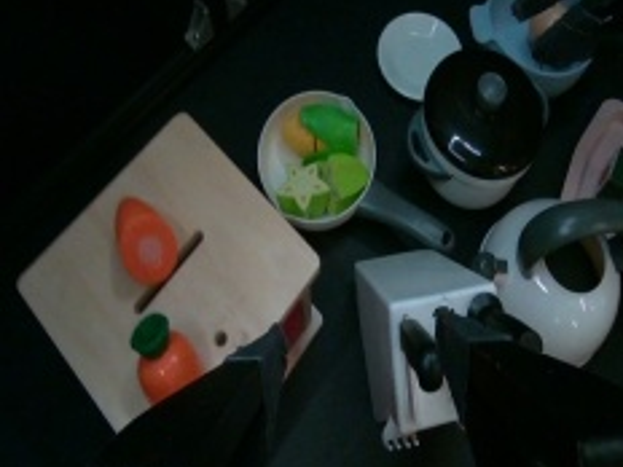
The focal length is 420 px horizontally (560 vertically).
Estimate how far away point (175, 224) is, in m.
0.280
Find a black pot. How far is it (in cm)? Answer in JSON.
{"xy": [487, 119], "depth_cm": 35.0}
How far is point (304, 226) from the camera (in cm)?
36.9
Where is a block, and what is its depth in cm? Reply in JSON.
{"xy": [393, 328], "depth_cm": 24.0}
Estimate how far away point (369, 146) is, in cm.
38.7
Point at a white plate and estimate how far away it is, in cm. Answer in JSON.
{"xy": [417, 46], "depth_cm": 44.9}
